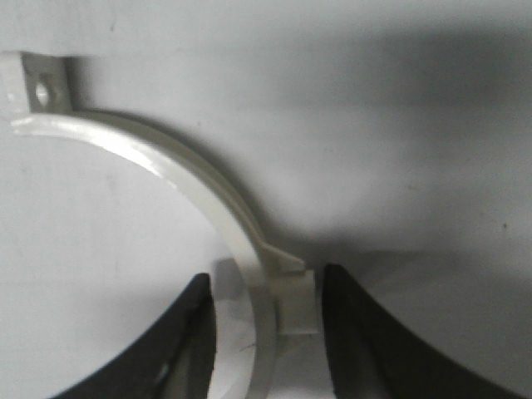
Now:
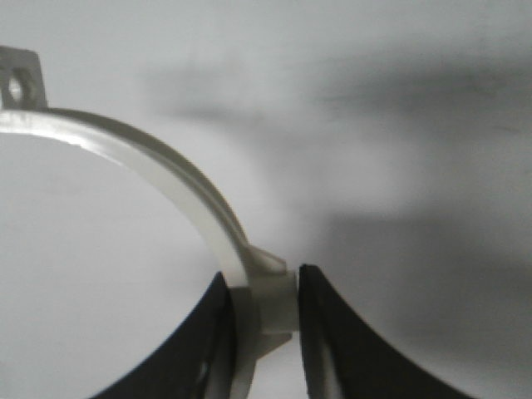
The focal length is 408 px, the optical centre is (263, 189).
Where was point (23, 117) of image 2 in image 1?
moved
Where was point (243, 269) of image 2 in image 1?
moved
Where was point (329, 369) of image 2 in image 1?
on the gripper
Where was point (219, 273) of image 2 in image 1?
on the gripper
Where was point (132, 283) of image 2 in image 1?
out of view
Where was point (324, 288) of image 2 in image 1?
on the gripper
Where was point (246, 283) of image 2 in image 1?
moved
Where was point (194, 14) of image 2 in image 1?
out of view
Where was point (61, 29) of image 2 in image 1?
out of view
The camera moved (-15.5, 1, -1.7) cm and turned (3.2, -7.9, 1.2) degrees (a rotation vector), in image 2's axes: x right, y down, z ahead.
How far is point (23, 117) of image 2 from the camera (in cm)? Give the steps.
Same point in image 1: it moved, so can't triangulate
Depth ≈ 9.8 cm
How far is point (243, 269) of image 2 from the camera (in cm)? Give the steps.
Same point in image 1: it moved, so can't triangulate
Depth ≈ 10.1 cm
